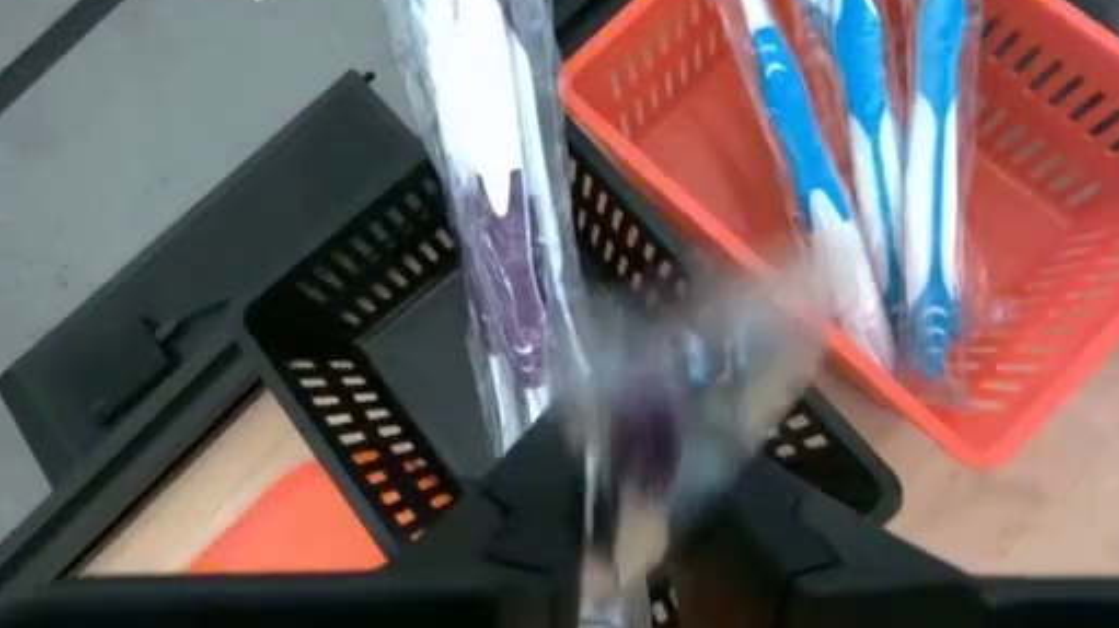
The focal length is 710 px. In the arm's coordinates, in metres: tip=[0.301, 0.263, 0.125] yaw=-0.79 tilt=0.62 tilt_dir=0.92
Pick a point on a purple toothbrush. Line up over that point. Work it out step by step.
Purple toothbrush: at (487, 158)
Where the gripper would land: (615, 457)
Error right in the image ≈ -0.031 m
Error up in the image ≈ 0.072 m
Image right, in the arm's axes = (cos(yaw), sin(yaw)) = (cos(-0.79), sin(-0.79)) = (0.704, -0.710)
Image up, in the arm's axes = (-sin(yaw), cos(yaw)) = (0.710, 0.704)
Move = error right × image right + error up × image up = -0.031 × (0.704, -0.710) + 0.072 × (0.710, 0.704) = (0.029, 0.073) m
Goal = tip + move = (0.301, 0.263) + (0.029, 0.073) = (0.330, 0.336) m
Length of the move = √(0.029² + 0.073²) = 0.079 m
Already lined up (within 0.02 m)? 0.079 ≥ 0.02, so no
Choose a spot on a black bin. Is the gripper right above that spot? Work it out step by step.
Black bin: at (388, 401)
Where the gripper would land: (615, 457)
Error right in the image ≈ -0.074 m
Error up in the image ≈ 0.017 m
Image right, in the arm's axes = (cos(yaw), sin(yaw)) = (cos(-0.79), sin(-0.79)) = (0.704, -0.710)
Image up, in the arm's axes = (-sin(yaw), cos(yaw)) = (0.710, 0.704)
Move = error right × image right + error up × image up = -0.074 × (0.704, -0.710) + 0.017 × (0.710, 0.704) = (-0.040, 0.065) m
Goal = tip + move = (0.301, 0.263) + (-0.040, 0.065) = (0.261, 0.328) m
Length of the move = √((-0.040)² + 0.065²) = 0.076 m
Lined up (within 0.02 m)? 0.076 ≥ 0.02, so no
